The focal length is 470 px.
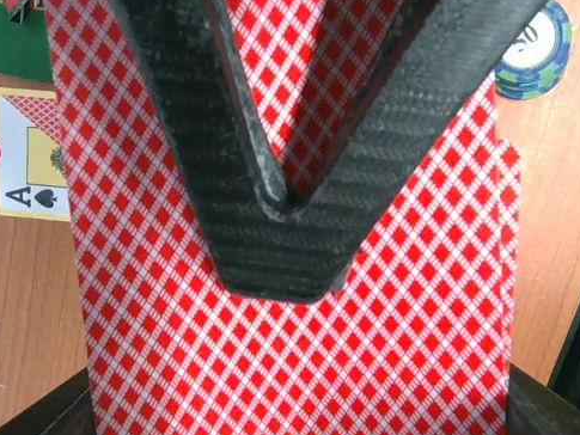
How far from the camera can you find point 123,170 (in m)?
0.07

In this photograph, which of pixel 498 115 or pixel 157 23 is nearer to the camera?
pixel 157 23

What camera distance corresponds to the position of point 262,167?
0.06 meters

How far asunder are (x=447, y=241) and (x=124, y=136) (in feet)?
0.16

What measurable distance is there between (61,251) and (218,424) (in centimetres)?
23.3

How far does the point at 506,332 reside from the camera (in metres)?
0.07

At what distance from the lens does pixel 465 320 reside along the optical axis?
6.7cm

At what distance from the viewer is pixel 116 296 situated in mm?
70

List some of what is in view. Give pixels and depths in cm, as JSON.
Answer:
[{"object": "ace", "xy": [30, 161], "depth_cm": 23.2}]

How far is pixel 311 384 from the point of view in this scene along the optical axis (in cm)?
6.9

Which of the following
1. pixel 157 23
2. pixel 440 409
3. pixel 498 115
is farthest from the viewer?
pixel 498 115

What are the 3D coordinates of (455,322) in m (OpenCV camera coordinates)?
(0.024, 0.015, 0.067)

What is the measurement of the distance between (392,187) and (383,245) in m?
0.01

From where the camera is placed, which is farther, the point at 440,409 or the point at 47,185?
the point at 47,185

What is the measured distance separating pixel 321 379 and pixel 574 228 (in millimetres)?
218

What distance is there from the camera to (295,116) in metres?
0.06

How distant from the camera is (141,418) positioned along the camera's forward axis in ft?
0.23

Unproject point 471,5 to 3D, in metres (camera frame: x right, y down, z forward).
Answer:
(0.018, -0.021, 0.046)
